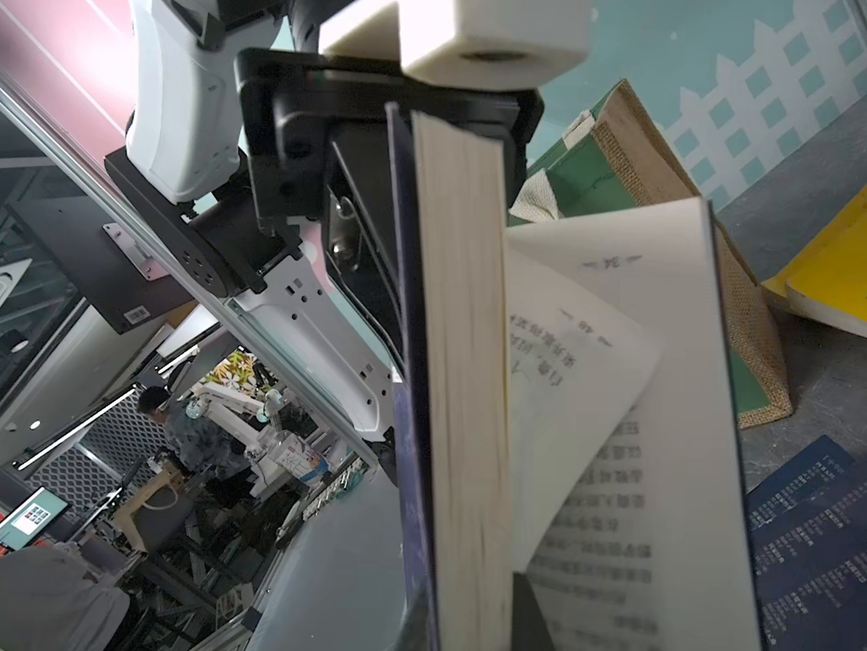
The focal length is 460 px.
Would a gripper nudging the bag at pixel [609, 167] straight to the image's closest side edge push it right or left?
right
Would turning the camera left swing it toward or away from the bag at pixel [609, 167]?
away from
